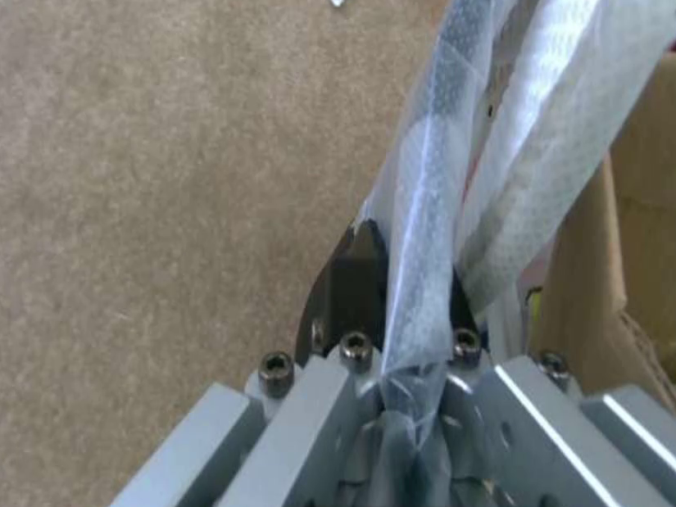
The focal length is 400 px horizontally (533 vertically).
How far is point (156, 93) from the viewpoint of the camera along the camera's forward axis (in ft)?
1.321

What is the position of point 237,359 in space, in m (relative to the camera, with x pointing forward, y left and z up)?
(0.335, 0.084, -0.066)

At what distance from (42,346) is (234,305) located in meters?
0.146

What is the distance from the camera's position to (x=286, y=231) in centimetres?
38.1

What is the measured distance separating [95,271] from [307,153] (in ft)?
0.682

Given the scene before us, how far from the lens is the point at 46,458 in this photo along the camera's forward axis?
0.288 m

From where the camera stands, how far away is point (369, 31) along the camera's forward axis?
48.6cm

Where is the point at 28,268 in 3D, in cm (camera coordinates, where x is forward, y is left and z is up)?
(32.8, 25.2, -0.9)

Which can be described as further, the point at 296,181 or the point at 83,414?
the point at 296,181

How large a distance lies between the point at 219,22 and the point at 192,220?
18.9 centimetres

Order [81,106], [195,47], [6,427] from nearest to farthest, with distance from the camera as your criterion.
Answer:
[6,427] → [81,106] → [195,47]

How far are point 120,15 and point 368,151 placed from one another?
285 millimetres

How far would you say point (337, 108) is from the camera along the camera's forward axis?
440 mm

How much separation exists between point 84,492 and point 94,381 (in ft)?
0.195

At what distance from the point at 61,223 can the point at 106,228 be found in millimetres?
37

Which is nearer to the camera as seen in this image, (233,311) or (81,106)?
(233,311)

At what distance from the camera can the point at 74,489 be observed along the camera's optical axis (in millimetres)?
285

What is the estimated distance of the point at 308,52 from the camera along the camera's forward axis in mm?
457

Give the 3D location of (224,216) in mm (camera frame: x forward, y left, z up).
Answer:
(374, 106, 26)

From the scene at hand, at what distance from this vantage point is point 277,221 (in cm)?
38.3

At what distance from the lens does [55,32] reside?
0.404 meters

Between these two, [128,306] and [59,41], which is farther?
[59,41]

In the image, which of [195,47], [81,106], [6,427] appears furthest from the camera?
[195,47]
